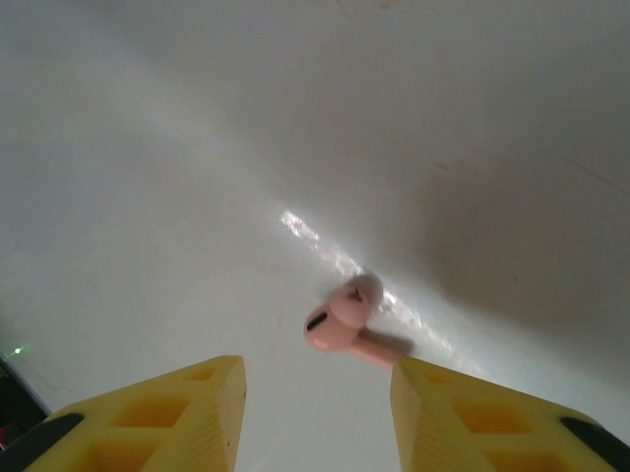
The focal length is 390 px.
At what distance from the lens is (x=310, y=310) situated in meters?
0.13

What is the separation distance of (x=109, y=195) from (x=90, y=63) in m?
0.05

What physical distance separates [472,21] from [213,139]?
84 millimetres

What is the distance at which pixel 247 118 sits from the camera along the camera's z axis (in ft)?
0.40

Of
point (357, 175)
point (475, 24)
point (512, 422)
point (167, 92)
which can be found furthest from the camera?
point (167, 92)

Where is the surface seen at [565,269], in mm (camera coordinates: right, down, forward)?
(60, 8, 92)

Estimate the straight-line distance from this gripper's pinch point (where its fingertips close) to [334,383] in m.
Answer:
0.05

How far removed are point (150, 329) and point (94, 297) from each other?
0.04 metres

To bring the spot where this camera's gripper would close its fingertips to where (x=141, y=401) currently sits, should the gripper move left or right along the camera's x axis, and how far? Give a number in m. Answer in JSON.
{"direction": "left", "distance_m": 0.033}

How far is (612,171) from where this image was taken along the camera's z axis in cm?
8.2

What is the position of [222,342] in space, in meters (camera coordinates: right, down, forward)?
(-0.037, 0.044, 0.157)

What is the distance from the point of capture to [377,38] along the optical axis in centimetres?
9.7

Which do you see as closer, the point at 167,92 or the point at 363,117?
the point at 363,117

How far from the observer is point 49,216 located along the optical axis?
0.632 feet

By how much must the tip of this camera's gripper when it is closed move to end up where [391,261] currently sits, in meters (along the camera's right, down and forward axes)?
(0.021, -0.026, 0.018)

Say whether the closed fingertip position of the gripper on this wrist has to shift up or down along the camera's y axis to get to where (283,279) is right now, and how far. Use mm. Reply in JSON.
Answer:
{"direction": "up", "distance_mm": 19}

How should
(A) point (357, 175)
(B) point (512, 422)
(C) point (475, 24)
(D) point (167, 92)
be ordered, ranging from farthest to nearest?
1. (D) point (167, 92)
2. (A) point (357, 175)
3. (C) point (475, 24)
4. (B) point (512, 422)

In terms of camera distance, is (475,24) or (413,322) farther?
(413,322)

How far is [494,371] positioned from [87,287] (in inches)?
7.38

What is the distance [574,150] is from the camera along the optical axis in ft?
0.28

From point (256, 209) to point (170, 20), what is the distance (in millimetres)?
68

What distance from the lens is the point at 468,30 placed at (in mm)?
88

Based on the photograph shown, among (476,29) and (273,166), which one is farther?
(273,166)

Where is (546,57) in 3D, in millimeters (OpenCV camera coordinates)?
(50, -38, 82)

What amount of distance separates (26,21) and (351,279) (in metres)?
0.17

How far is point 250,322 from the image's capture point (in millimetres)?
146

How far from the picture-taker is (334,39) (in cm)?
10.2
